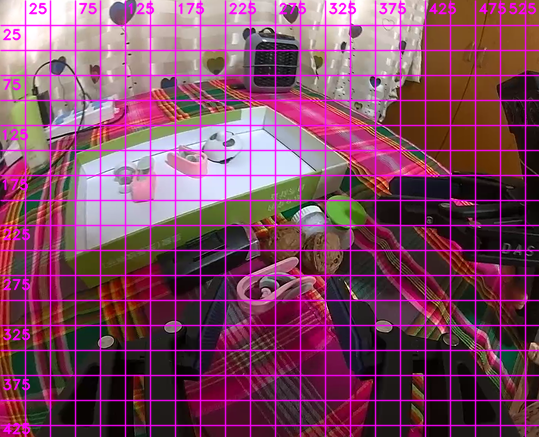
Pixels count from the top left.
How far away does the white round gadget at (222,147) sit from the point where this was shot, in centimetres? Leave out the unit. 23.6
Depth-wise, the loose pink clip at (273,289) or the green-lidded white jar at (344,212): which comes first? loose pink clip
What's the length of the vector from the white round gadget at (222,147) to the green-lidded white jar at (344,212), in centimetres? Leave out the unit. 14.2
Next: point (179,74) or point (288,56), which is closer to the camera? point (288,56)
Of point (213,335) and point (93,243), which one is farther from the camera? point (93,243)
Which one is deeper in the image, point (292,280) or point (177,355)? point (292,280)
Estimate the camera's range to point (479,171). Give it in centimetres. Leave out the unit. 68.6
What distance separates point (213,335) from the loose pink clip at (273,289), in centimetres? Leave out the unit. 6.2
